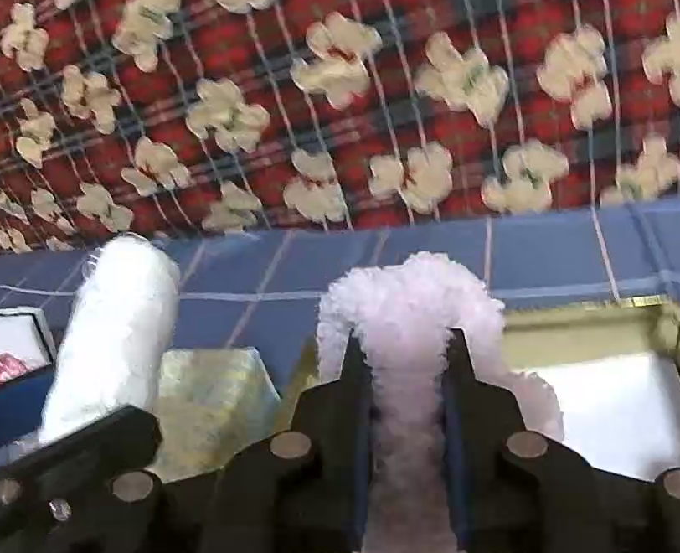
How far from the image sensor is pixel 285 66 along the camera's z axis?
0.383 metres

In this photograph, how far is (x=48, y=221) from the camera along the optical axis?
57.0 cm

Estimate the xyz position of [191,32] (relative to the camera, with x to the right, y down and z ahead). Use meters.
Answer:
(-0.127, -0.194, 0.375)

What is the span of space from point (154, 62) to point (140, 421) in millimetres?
366

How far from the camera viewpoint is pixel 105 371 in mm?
131

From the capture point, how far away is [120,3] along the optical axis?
366 mm

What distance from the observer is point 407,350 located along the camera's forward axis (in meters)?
0.111

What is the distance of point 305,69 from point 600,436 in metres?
0.331

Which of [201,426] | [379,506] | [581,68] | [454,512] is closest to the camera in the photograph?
[454,512]

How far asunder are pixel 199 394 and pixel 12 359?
18.0 centimetres

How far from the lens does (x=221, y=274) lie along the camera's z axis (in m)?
0.452

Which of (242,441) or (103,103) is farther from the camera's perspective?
(103,103)

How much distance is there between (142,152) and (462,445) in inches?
17.81

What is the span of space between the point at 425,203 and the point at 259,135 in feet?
0.514

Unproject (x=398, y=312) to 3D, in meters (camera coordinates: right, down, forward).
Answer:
(0.013, 0.008, 0.118)

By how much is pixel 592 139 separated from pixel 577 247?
93 mm

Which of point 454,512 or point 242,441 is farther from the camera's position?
point 242,441

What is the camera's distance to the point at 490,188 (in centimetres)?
42.3

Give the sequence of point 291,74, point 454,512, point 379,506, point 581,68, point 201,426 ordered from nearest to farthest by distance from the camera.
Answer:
point 454,512, point 379,506, point 201,426, point 581,68, point 291,74

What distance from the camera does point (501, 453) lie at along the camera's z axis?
77 millimetres

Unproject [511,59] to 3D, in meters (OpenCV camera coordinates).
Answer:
(0.129, -0.164, 0.351)

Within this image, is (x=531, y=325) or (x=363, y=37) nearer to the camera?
(x=531, y=325)

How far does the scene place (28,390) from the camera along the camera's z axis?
0.440ft
